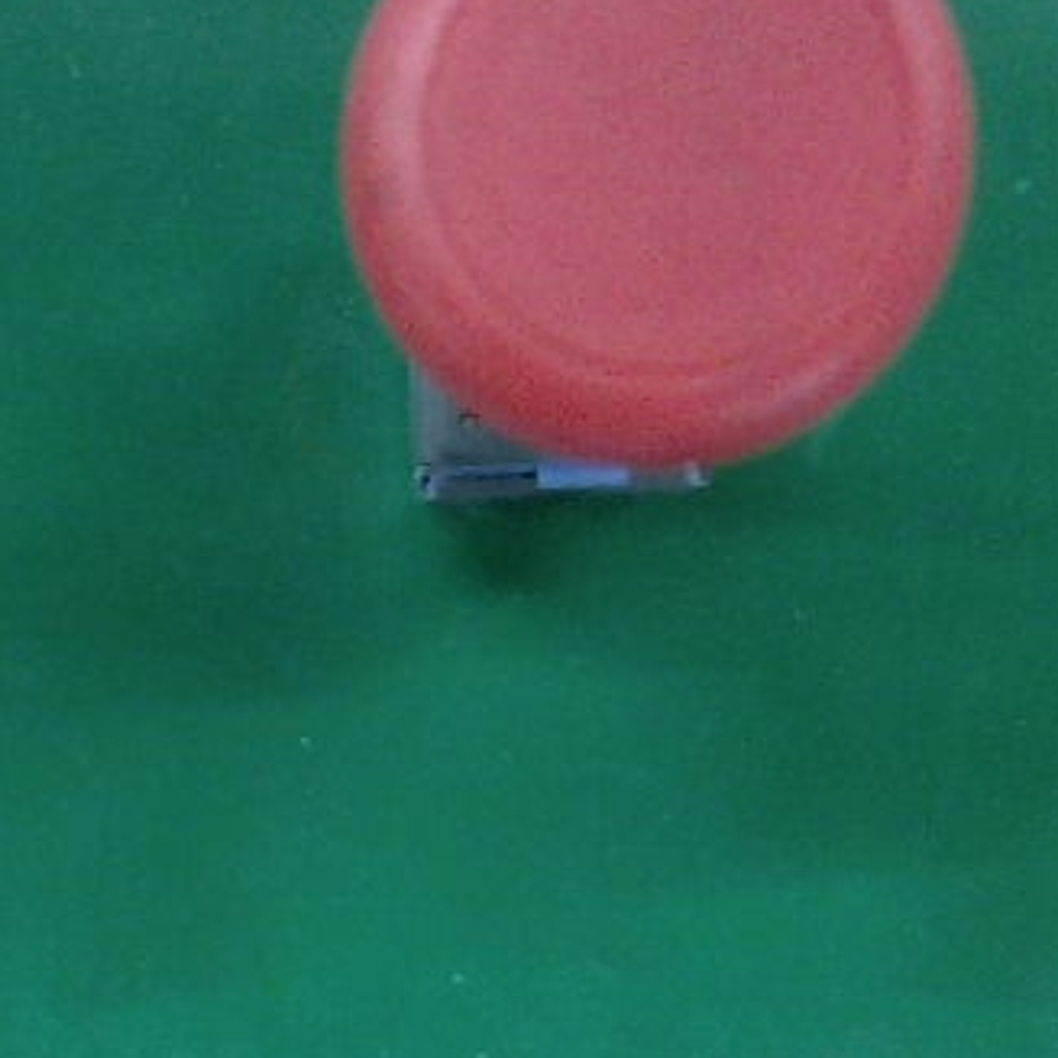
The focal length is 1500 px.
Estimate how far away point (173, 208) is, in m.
0.159
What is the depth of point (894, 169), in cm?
11.1
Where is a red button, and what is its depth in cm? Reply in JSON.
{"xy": [658, 118], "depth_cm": 11.0}
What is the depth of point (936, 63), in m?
0.112
